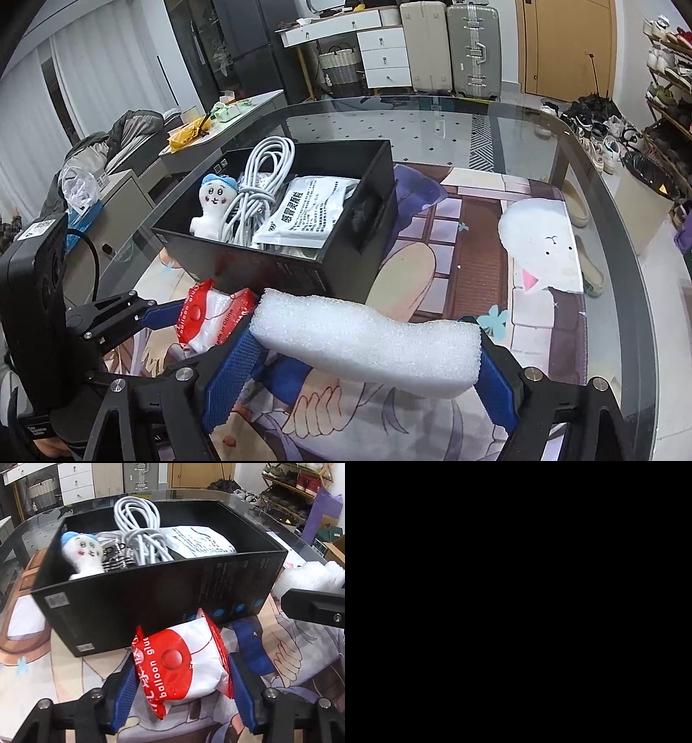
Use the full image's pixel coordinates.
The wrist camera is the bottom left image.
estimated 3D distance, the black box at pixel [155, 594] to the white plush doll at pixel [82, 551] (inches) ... 2.9
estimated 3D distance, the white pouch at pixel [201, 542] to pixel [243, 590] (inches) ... 2.5
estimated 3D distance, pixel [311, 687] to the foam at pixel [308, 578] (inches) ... 3.7
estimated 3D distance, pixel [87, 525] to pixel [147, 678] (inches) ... 6.3
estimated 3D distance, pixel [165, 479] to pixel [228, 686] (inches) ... 99.5
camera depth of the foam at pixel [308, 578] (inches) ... 4.0
